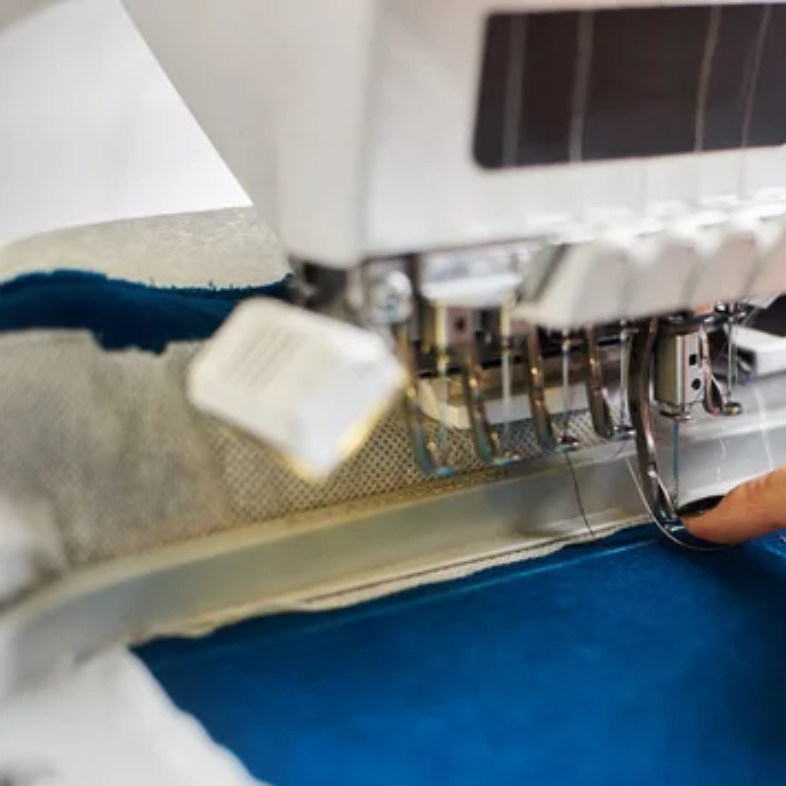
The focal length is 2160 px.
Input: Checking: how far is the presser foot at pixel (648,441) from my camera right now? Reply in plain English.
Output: From the viewpoint of this photo, the presser foot at pixel (648,441) is 58.5 cm away.
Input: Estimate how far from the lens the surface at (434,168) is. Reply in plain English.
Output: The surface at (434,168) is at a depth of 48.2 cm.
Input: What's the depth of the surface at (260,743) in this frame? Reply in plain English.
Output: The depth of the surface at (260,743) is 48.8 cm.
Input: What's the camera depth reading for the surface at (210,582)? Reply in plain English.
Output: As far as I can tell, the surface at (210,582) is 54.4 cm from the camera.
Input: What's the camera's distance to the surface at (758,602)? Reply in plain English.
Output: From the lens, the surface at (758,602) is about 55.4 cm away.
